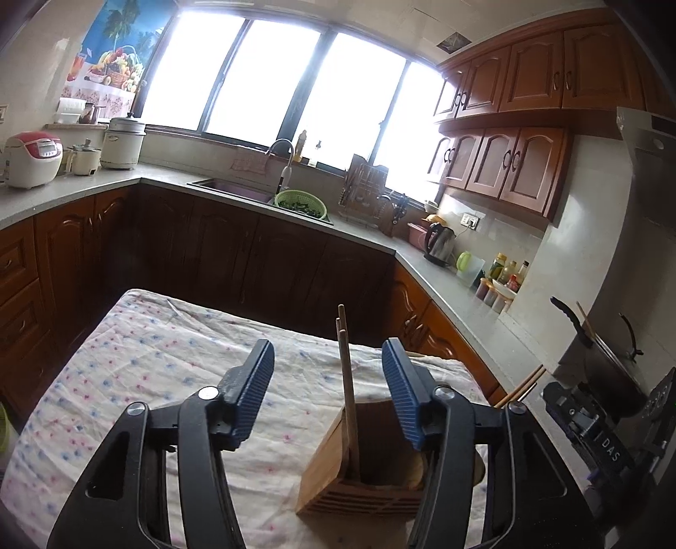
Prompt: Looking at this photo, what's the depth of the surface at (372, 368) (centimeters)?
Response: 46.6

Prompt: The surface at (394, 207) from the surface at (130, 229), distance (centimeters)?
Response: 159.7

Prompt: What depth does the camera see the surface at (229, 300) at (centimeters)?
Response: 137.6

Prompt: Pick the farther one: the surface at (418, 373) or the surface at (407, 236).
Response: surface at (407, 236)

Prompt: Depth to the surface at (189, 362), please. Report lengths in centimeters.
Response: 33.1

